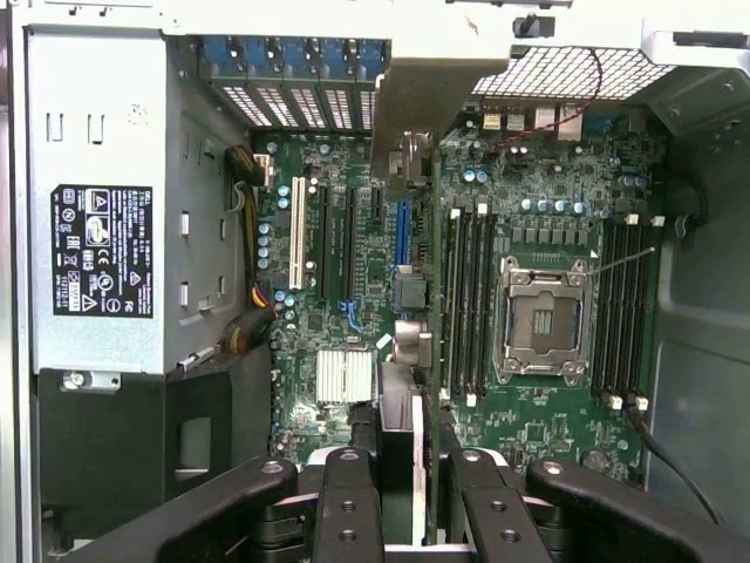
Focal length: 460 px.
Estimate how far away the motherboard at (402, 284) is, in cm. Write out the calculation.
Real size ≈ 31.7 cm
Opposite edges: (258, 278), (654, 297)
Size in the image = √((654 − 258)² + (297 − 278)²) = 396 px
Depth = focal length × real size ÷ size in the image = 460 × 31.7 ÷ 396 = 36.8 cm
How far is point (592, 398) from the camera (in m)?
0.37
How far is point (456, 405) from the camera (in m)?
0.37
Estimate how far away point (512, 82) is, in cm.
30.1
